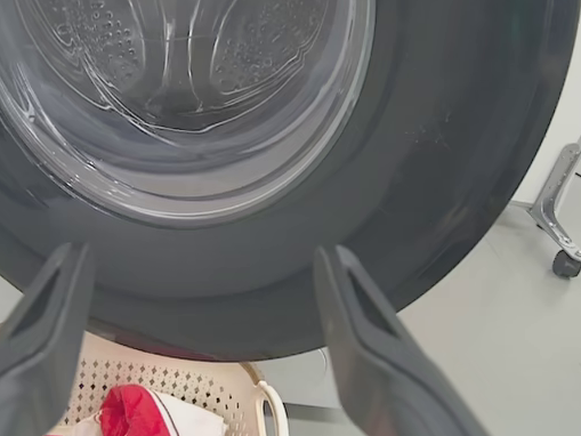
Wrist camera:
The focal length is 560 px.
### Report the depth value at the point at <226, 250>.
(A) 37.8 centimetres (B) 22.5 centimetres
A

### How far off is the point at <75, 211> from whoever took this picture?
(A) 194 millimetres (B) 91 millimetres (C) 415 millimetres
C

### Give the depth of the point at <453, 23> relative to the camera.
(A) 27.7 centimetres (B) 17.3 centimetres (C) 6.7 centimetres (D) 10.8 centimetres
A

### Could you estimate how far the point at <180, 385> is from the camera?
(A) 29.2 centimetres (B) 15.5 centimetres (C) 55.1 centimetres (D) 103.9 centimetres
C

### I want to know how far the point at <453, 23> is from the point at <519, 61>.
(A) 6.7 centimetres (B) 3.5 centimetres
B

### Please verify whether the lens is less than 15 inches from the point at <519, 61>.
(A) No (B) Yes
B

